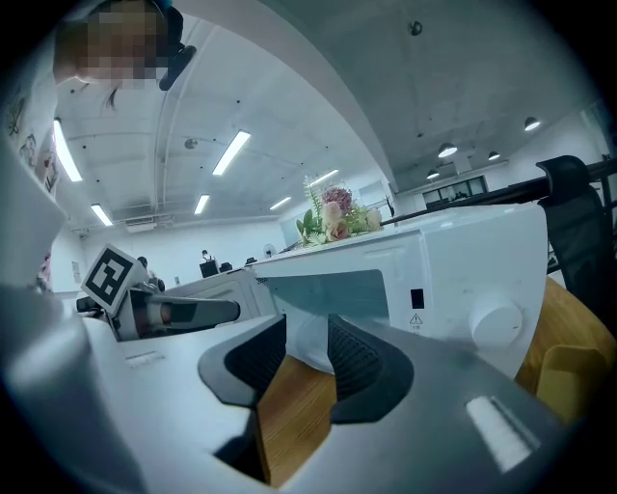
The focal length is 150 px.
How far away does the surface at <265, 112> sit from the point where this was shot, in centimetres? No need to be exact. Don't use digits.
Two hundred twelve centimetres
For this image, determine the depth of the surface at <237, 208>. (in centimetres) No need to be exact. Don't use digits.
Five hundred ten centimetres
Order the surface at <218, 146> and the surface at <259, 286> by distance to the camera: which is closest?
The surface at <259, 286>
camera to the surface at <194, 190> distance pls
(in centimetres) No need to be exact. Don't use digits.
Three hundred thirty-seven centimetres
